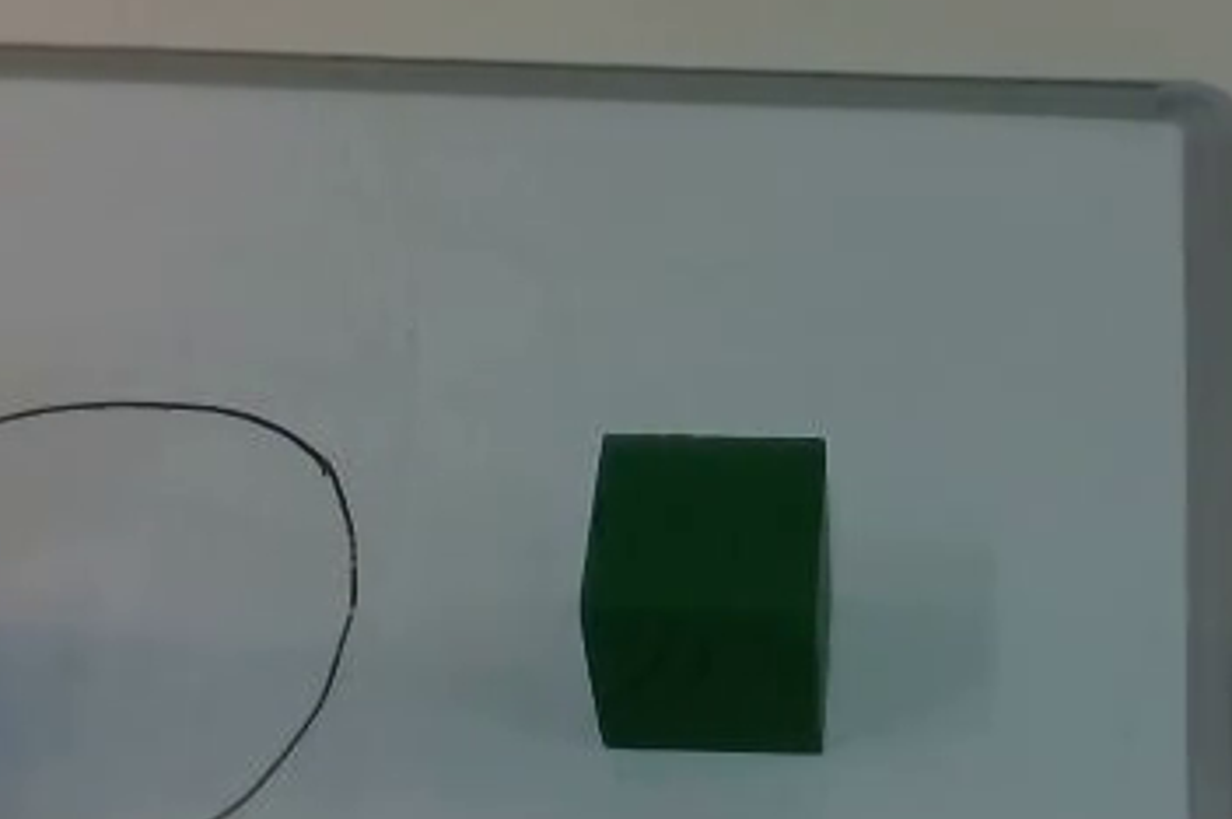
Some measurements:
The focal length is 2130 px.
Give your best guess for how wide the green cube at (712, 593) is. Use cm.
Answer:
I'd put it at 4.9 cm.
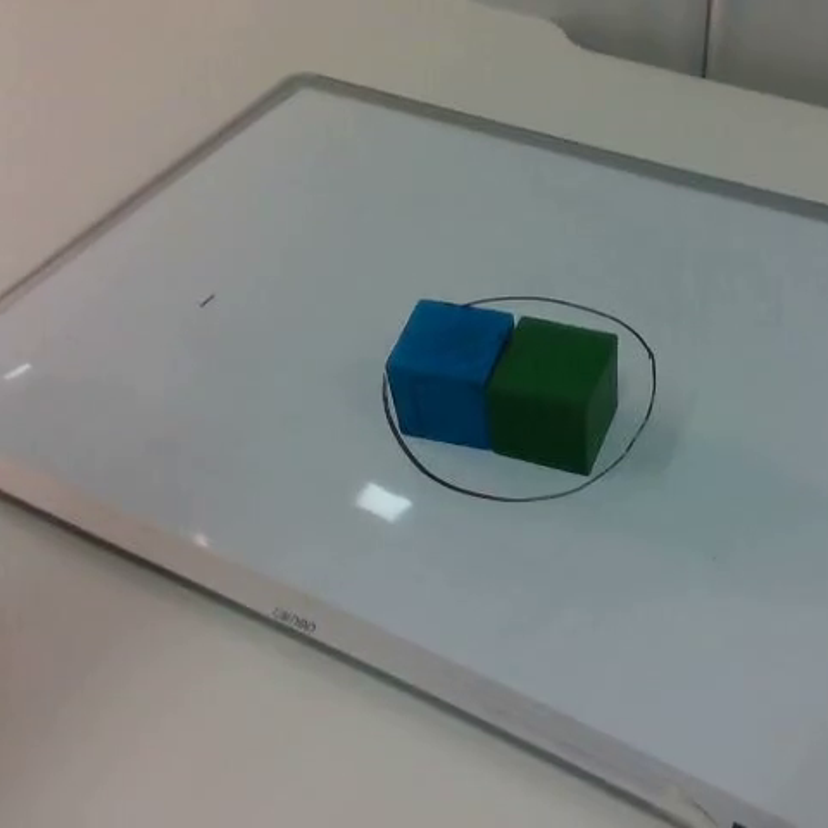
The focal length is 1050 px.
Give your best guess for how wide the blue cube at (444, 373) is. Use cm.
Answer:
I'd put it at 4.9 cm.
